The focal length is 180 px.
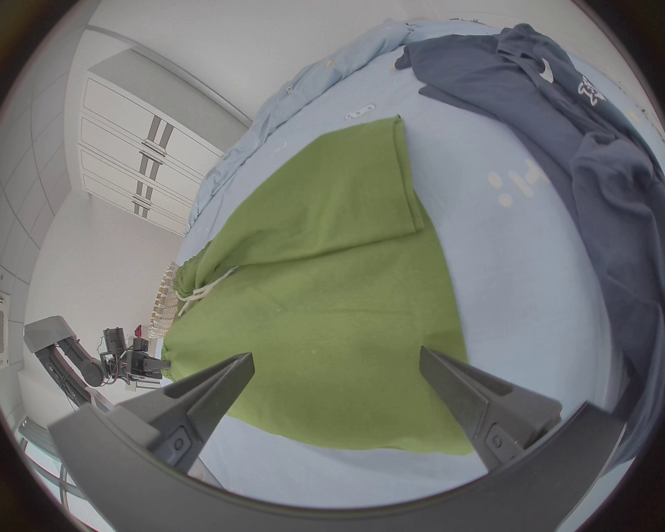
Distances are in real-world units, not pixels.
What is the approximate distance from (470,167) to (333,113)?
0.301m

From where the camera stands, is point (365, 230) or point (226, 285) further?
point (226, 285)

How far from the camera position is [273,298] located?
166mm

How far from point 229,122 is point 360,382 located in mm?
1881

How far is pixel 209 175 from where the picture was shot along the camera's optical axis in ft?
2.552

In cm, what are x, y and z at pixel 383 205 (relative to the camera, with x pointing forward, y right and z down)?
(10.9, 3.4, -3.9)

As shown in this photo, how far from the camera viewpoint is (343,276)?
12.9 cm

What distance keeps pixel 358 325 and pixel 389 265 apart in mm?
44

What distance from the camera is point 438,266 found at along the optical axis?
99mm

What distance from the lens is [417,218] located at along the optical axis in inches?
4.11

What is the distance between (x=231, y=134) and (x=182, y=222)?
1238mm

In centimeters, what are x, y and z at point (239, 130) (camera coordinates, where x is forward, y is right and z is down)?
(121.9, -79.1, -117.5)

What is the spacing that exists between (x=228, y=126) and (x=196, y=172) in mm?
464

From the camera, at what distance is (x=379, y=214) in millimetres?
112

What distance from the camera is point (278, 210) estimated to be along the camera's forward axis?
0.155m

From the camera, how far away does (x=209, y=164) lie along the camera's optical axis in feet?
3.721

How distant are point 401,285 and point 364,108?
29.0cm

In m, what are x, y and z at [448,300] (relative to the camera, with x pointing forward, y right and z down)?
(0.090, 0.067, 0.019)

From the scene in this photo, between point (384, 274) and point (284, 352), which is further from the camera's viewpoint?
point (284, 352)

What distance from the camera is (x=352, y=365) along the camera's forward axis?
106 mm

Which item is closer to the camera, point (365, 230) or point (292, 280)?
point (365, 230)

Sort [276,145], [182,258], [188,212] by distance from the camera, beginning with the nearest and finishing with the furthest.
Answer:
[276,145]
[182,258]
[188,212]

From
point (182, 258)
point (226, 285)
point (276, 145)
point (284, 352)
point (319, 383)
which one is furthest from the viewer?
point (182, 258)
